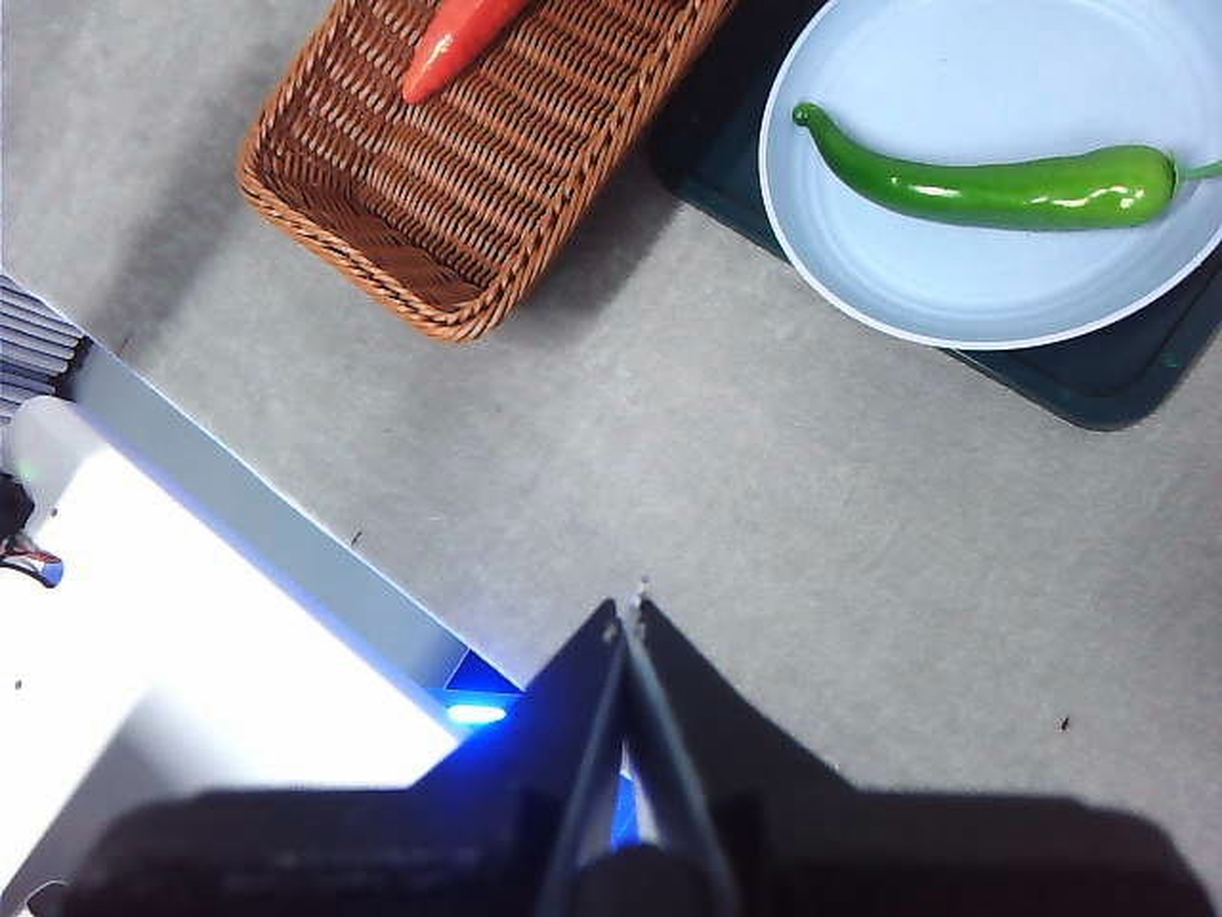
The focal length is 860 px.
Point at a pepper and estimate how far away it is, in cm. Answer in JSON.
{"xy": [1114, 186], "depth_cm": 33.6}
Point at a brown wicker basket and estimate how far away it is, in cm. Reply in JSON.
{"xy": [443, 201], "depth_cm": 47.8}
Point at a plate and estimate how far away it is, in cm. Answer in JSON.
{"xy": [936, 81], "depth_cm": 39.7}
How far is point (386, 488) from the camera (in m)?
0.463
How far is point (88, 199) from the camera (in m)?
0.581
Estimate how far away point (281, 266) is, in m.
0.515
